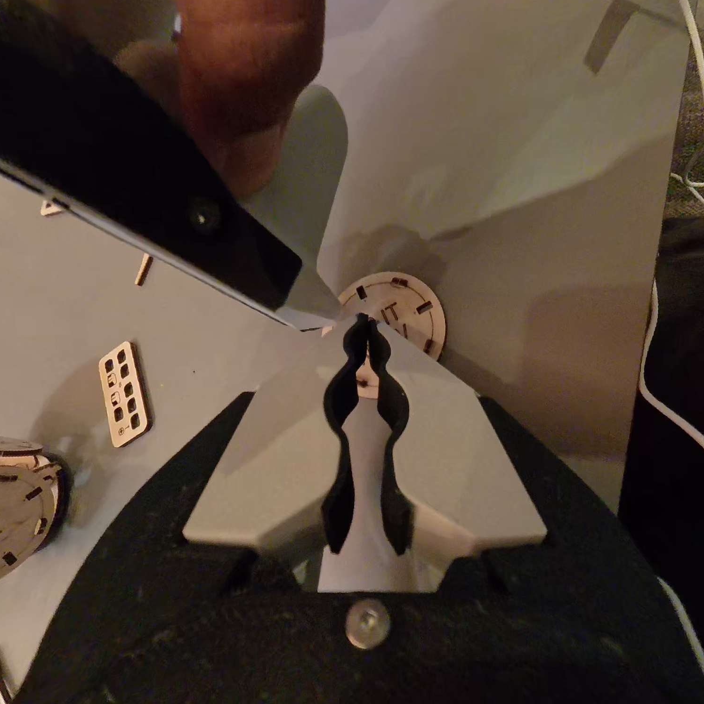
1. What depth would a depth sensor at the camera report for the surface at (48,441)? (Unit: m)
0.226
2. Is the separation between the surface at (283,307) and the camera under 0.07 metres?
nope
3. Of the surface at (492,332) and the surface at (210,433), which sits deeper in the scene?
surface at (492,332)
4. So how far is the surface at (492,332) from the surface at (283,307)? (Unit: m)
0.080
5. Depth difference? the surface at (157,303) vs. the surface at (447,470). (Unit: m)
0.142
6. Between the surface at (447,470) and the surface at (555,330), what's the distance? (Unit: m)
0.080
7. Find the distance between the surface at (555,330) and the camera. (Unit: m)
0.128
